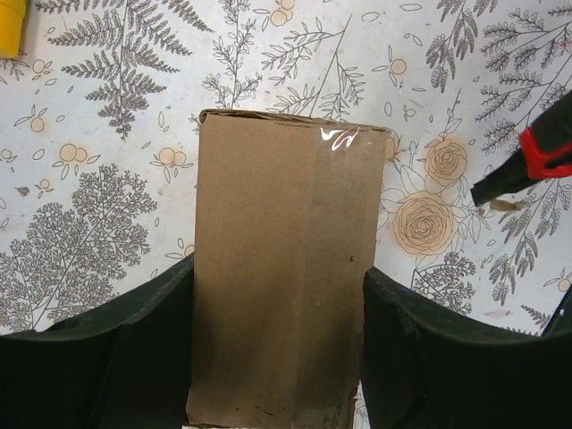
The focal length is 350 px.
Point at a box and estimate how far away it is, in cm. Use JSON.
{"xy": [289, 187], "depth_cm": 11.3}
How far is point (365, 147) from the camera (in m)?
0.11
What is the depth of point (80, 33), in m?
0.20
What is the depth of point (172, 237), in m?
0.22
